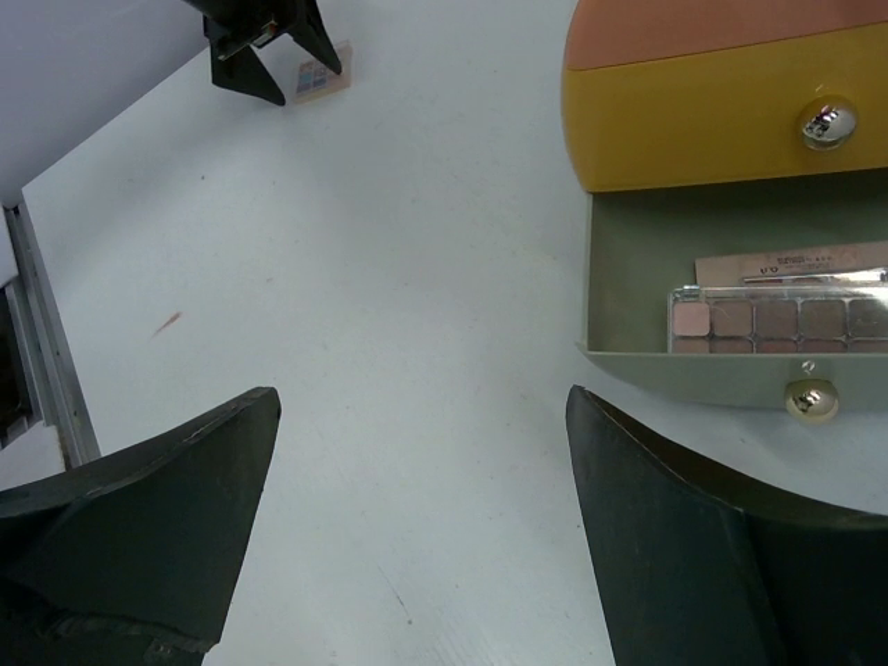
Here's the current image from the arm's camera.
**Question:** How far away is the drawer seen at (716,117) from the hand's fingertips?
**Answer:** approximately 20.5 cm

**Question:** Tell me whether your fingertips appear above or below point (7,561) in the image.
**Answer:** above

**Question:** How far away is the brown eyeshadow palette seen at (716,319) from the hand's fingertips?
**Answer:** approximately 21.8 cm

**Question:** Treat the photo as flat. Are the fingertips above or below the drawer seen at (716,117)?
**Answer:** below

